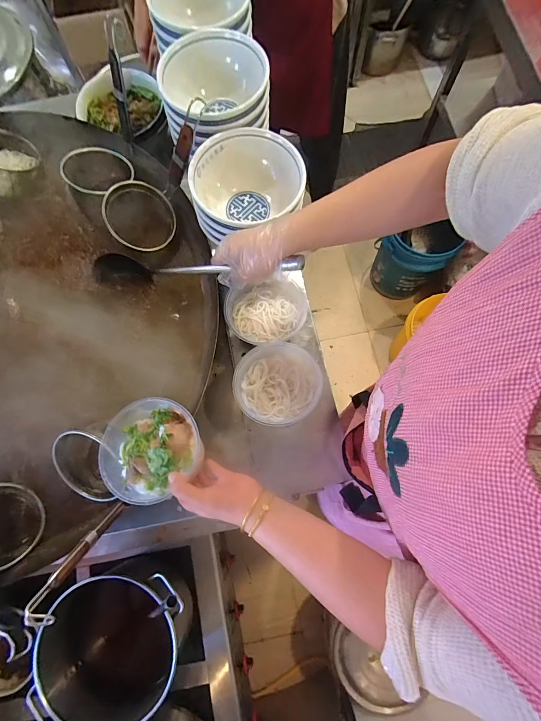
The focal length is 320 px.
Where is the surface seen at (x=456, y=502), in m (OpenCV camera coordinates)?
(0.128, 0.101, 0.216)

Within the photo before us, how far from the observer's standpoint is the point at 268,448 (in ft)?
1.945

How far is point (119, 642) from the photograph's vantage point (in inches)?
28.98

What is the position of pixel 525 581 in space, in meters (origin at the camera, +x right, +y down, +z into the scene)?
(0.144, 0.126, 0.172)

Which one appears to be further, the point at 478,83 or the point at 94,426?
the point at 478,83

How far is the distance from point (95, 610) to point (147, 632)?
149mm

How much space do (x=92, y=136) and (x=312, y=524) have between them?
785 mm

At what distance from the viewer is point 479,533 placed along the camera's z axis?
0.199 meters

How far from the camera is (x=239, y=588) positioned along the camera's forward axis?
116.2 centimetres

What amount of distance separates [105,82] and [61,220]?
0.963 feet

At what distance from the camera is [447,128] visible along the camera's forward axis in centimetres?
129.2

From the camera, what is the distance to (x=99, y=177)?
28.86 inches

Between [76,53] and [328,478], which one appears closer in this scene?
[328,478]

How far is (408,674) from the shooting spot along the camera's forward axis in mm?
268

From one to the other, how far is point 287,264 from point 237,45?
0.405 m

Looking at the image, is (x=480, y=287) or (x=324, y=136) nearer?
(x=480, y=287)

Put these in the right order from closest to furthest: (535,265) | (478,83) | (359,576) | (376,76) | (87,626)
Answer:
(535,265) < (359,576) < (87,626) < (478,83) < (376,76)

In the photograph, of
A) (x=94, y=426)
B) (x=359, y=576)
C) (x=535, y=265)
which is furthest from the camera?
(x=94, y=426)

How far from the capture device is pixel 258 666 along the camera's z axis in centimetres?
114.4

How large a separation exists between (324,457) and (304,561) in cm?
24.3

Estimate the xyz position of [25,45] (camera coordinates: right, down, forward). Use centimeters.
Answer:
(-64.4, -81.0, 93.2)

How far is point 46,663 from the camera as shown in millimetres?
629

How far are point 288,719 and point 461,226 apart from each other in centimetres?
142.2
